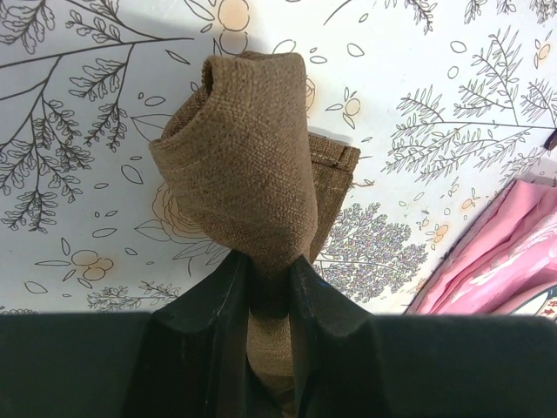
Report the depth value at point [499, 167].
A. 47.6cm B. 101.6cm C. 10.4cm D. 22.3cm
D
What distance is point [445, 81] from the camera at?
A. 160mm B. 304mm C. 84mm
A
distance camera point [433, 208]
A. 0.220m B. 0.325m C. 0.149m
A
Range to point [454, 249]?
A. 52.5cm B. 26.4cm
B
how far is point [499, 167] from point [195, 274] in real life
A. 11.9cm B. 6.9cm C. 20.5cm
C
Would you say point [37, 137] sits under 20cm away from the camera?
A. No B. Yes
B
